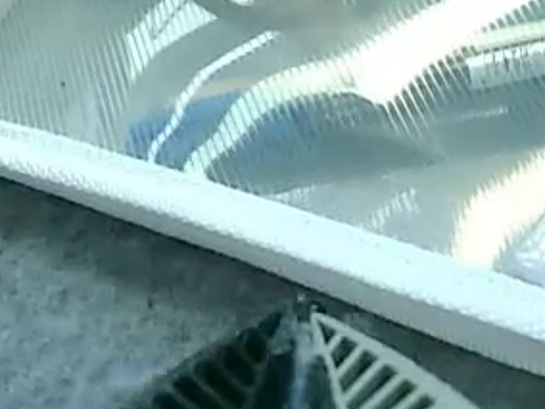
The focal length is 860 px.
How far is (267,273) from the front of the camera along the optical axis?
197mm

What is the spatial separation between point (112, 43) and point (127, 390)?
0.101 m

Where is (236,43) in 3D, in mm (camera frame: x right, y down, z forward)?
(-9, -43, 232)

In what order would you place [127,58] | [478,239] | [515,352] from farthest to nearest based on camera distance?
[127,58], [478,239], [515,352]

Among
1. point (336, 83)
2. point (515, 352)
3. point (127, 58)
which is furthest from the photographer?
point (127, 58)

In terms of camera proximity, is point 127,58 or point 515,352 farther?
point 127,58

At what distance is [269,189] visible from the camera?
207mm

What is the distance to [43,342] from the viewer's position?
203 mm

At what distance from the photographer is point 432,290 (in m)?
0.164

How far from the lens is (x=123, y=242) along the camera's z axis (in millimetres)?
211

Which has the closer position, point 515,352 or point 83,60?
point 515,352

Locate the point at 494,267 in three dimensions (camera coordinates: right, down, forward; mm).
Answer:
(47, 13, 181)

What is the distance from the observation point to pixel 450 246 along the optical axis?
0.187m

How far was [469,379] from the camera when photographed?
0.173 meters

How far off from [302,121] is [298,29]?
0.029 m

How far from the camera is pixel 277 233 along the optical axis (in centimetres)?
18.1

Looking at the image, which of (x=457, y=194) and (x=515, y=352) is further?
(x=457, y=194)

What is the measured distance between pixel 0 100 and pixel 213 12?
0.063 metres

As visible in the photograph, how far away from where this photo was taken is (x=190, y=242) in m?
0.206

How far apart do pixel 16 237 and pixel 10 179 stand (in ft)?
0.058

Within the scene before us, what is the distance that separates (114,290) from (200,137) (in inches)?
1.74

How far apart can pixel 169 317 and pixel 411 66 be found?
8.3 cm

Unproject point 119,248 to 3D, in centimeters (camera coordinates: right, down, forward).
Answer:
(-3.6, 1.1, 21.1)
